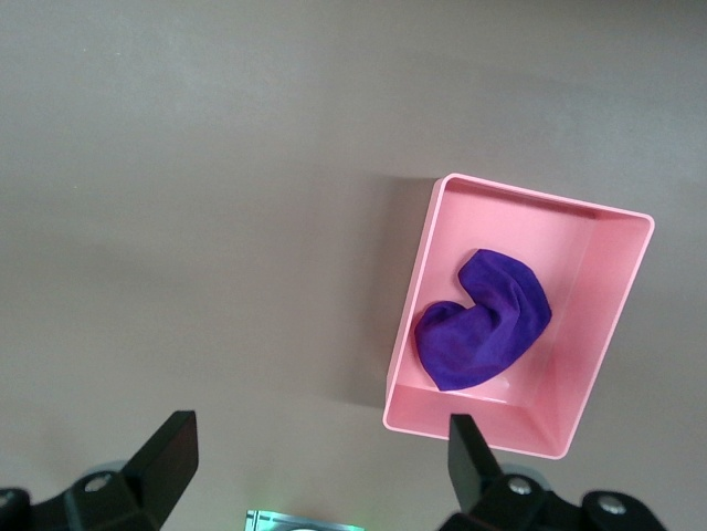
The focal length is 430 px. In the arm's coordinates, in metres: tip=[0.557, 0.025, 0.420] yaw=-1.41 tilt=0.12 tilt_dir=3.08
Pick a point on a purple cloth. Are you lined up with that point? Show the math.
Purple cloth: at (465, 345)
Going straight down, the gripper lands at: (352, 240)
Error right in the image: about 0.148 m
Error up in the image: about -0.133 m
Image right, in the arm's axes = (cos(yaw), sin(yaw)) = (cos(-1.41), sin(-1.41)) = (0.160, -0.987)
Image up, in the arm's axes = (-sin(yaw), cos(yaw)) = (0.987, 0.160)
Move = error right * image right + error up * image up = 0.148 * (0.160, -0.987) + (-0.133) * (0.987, 0.160) = (-0.108, -0.167) m
New position = tip + move = (0.557, 0.025) + (-0.108, -0.167) = (0.449, -0.142) m
Length of the move = sqrt((-0.108)^2 + (-0.167)^2) = 0.199 m
Lined up (within 0.02 m)? 0.199 >= 0.02, so no
